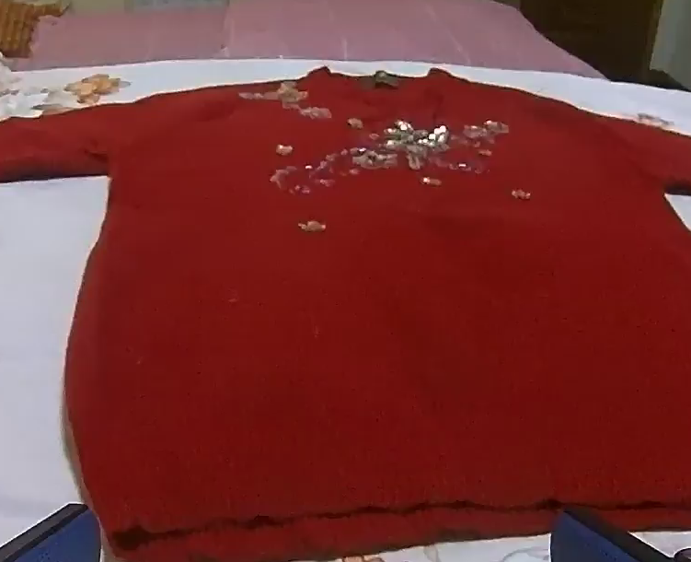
Query: How far from the camera would you say the spot at pixel 328,113 is? No need to be exact.
Result: 625 mm
Query: depth from camera for the spot at pixel 521,507
No need to be exact.
Result: 268 mm
Query: Which has the lower depth value, the spot at pixel 293,181 or the spot at pixel 92,410?
Result: the spot at pixel 92,410
Query: What's the camera depth reading for the spot at pixel 332,179? No need to be exact.
Result: 506 mm
Query: Estimate the distance between the camera and the spot at pixel 378,234. No need to be exact.
Result: 436 mm
Query: What depth does the camera see the spot at pixel 35,115 at? No need to be exact.
Result: 628 mm
